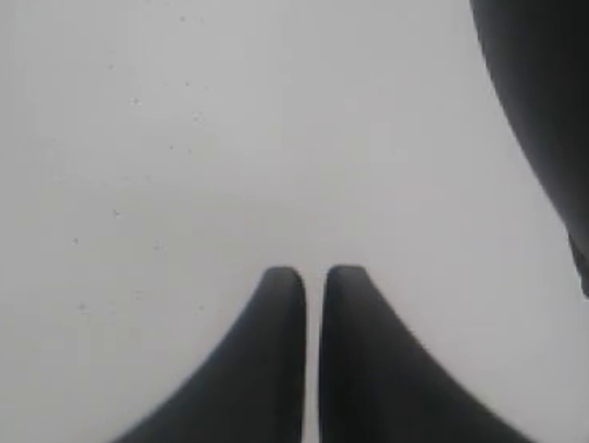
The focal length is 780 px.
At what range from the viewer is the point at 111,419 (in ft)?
2.086

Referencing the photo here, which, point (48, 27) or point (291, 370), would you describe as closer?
point (291, 370)

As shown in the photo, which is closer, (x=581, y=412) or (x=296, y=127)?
(x=296, y=127)

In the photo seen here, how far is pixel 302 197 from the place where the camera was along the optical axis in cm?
66.1

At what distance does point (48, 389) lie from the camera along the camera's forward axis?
2.017ft

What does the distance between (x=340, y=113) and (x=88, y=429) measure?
32.2 cm

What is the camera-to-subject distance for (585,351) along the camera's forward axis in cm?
76.7

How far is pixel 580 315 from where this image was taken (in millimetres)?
757

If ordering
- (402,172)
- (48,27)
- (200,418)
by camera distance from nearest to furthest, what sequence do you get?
(200,418) < (48,27) < (402,172)

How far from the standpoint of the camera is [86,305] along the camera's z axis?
24.19 inches

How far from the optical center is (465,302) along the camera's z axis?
0.723 m

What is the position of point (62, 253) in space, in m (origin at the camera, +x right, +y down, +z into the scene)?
(-0.175, 0.023, 0.602)

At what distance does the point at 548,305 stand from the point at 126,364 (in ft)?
1.282

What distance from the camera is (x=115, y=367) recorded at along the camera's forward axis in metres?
0.629

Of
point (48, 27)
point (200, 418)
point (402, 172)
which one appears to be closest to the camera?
point (200, 418)

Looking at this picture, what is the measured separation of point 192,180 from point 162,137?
0.042 m

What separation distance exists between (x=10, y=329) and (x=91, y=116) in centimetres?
16.8

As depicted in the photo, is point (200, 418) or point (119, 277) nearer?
point (200, 418)

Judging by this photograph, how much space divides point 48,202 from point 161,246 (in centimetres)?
9.2

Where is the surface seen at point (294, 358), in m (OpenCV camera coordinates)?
(0.000, 0.015, 0.088)

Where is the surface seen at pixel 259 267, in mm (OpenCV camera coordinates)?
(-29, 38, 658)

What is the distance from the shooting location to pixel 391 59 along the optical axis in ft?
2.184
